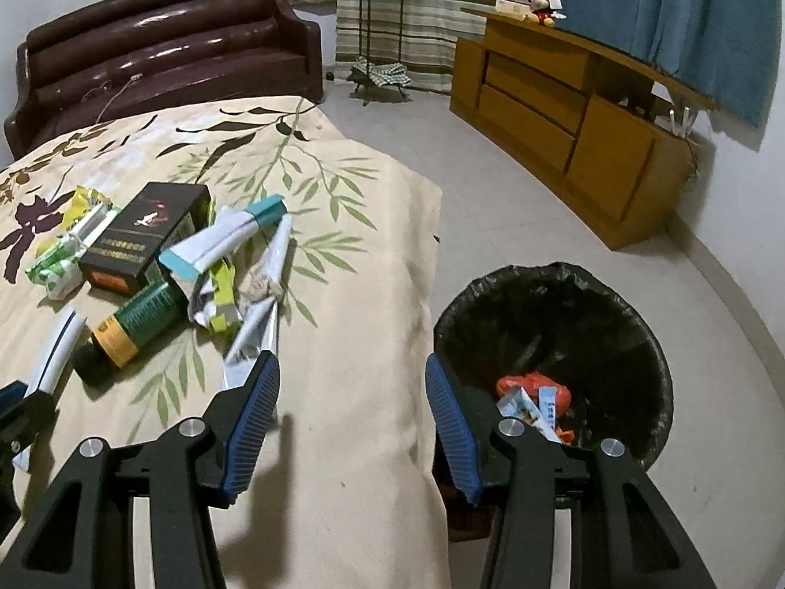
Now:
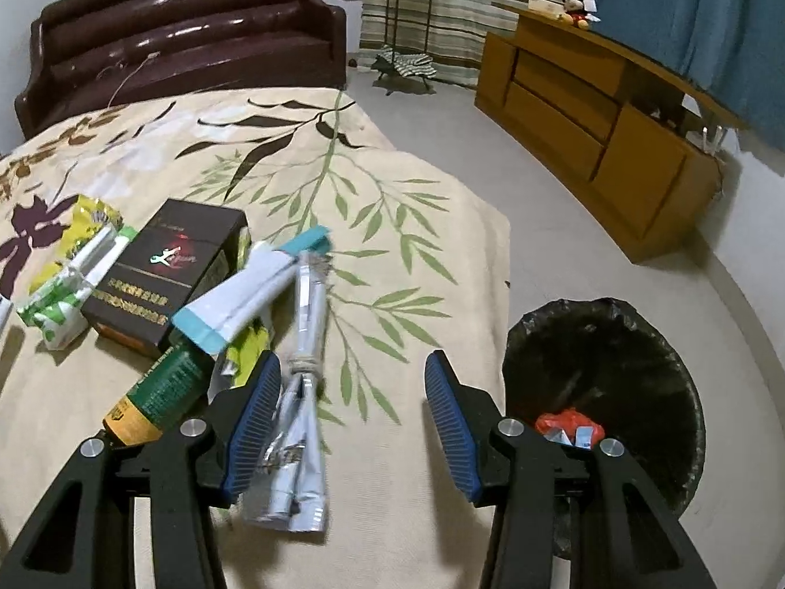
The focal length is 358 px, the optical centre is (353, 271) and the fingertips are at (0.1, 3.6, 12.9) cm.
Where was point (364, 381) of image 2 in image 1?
[293, 299]
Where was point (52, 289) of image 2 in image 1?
[55, 251]
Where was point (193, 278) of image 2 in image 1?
[166, 231]
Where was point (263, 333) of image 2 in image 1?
[232, 268]
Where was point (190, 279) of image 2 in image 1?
[163, 232]
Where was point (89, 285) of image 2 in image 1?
[85, 247]
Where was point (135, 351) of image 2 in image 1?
[121, 294]
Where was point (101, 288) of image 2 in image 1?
[94, 246]
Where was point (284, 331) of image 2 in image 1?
[247, 269]
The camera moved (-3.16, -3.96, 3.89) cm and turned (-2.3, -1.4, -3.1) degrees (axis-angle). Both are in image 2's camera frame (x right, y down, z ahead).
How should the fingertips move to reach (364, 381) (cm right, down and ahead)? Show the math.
Same point in image 1: (293, 299)
Lens distortion: small
With the camera's turn undone = (293, 299) rotated by (2.3, 1.4, 3.1) degrees = (301, 281)
Disparity in y = 281 - 381 = -100 px
Pixels from centre = 281 - 271 = 10 px
Depth = (focal length * move down - pixels from centre * move ahead) / disparity = (358 * (-3.96) - 10 * 3.89) / (-100) = (-1417.68 - 38.9) / (-100) = -1456.58 / (-100) = 14.6 cm
Right of the camera = (x - centre x) * depth / focal length = (364 - 353) * 14.6 / 358 = 0.4 cm
Down from the camera = (y - centre y) * depth / focal length = (381 - 271) * 14.6 / 358 = 4.5 cm
Offset = (right, down, depth) - fingertips = (0.4, 4.5, 14.6) - (0.1, 3.6, 12.9) = (0.3, 0.9, 1.7) cm
Would the fingertips close on that exact spot? maybe
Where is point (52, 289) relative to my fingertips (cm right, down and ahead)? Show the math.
Same point in image 1: (55, 251)
Lens distortion: too large to triangulate
Estimated depth ~ 13.5 cm
Right of the camera ~ -15.6 cm
Down from the camera ~ 0.9 cm
Offset = (right, down, depth) - fingertips = (-15.6, 0.9, 13.5) - (0.1, 3.6, 12.9) = (-15.7, -2.7, 0.6) cm
Would the fingertips close on that exact spot? no
